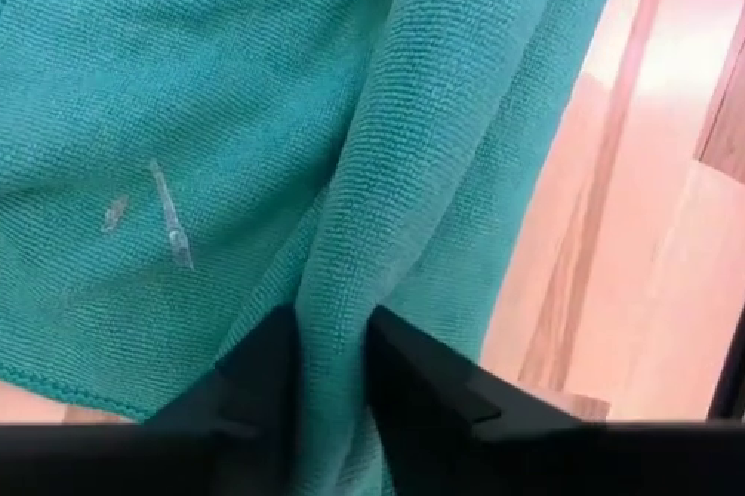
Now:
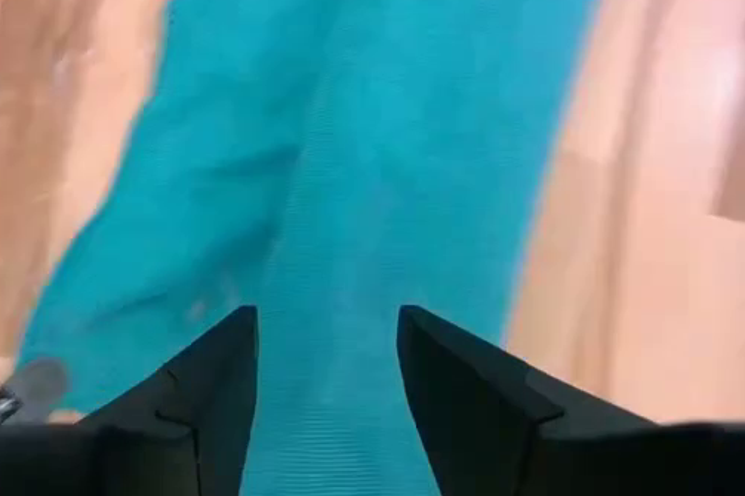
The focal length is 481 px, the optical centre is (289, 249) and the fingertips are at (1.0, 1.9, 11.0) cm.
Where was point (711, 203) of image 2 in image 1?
[696, 147]
